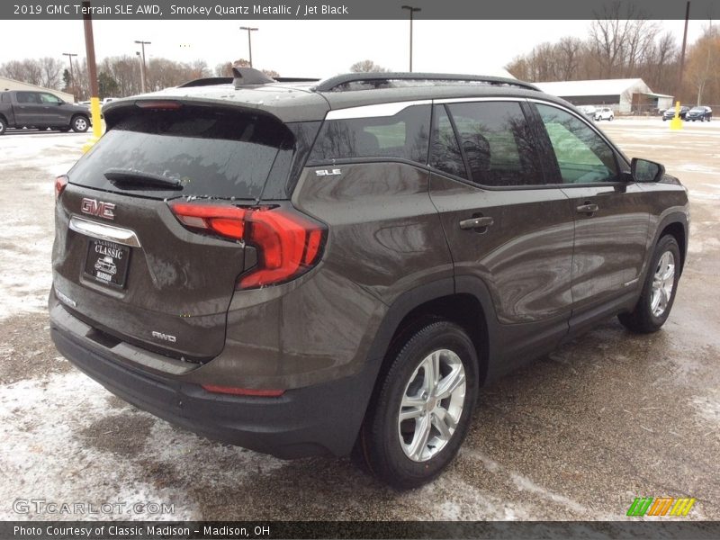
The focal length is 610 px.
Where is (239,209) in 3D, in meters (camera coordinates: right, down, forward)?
(-0.43, -0.22, 2.16)

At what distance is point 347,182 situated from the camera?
2375mm

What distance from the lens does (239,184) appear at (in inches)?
89.0

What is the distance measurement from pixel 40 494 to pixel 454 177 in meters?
2.33

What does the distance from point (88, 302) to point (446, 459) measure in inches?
70.0

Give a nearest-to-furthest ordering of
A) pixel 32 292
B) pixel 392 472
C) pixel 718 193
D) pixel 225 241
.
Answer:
pixel 225 241
pixel 392 472
pixel 32 292
pixel 718 193

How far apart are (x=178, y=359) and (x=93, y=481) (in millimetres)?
926

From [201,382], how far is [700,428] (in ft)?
8.97

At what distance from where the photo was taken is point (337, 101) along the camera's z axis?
2.45m

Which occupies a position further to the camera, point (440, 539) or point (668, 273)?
point (668, 273)

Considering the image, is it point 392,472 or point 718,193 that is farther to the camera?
point 718,193

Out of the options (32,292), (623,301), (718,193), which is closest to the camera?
(623,301)

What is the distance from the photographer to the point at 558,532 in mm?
2525

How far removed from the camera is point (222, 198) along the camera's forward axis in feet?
7.32

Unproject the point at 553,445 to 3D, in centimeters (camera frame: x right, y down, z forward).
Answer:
(100, 91, 317)

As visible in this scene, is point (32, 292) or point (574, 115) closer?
point (574, 115)

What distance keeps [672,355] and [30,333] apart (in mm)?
4656

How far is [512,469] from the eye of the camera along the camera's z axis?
2949mm

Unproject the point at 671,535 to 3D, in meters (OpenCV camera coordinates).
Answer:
(1.29, 1.10, 2.53)

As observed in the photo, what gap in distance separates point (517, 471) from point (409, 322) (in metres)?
0.96

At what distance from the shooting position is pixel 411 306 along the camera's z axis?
2523 mm

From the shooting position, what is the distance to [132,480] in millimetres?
2803

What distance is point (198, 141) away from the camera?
8.05 ft
